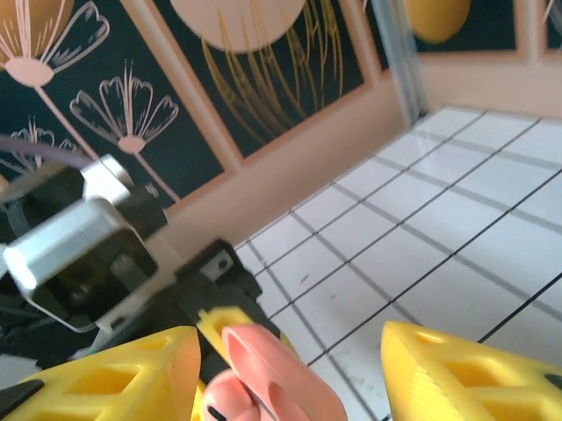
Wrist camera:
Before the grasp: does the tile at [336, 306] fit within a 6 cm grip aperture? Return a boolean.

false

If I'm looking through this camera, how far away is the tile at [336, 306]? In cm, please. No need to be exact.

about 45 cm

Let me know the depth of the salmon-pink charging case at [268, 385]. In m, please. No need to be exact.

about 0.11 m

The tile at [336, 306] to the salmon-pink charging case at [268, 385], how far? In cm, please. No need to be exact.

about 36 cm

